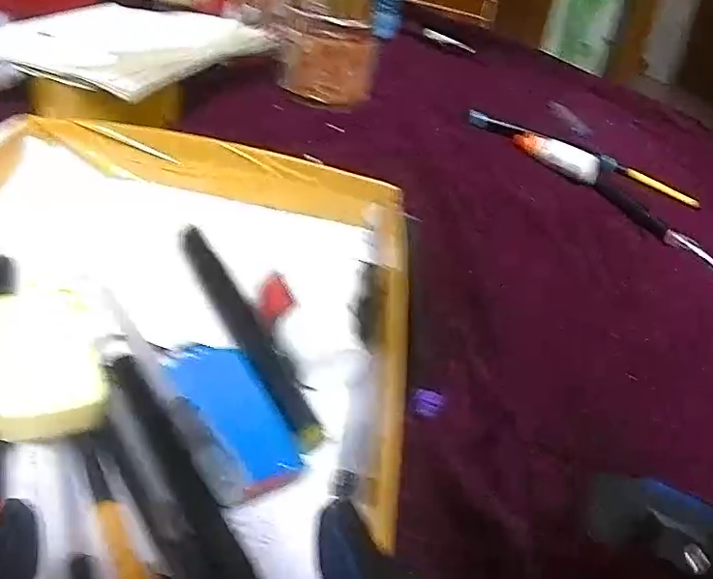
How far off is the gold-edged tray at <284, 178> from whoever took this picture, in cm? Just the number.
33.8
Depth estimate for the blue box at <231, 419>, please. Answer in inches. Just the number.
8.5
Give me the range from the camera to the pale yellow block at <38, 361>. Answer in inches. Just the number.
7.7
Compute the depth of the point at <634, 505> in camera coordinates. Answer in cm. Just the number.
14.4
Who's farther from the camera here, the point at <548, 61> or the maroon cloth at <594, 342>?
point at <548, 61>
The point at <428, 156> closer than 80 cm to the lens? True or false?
True
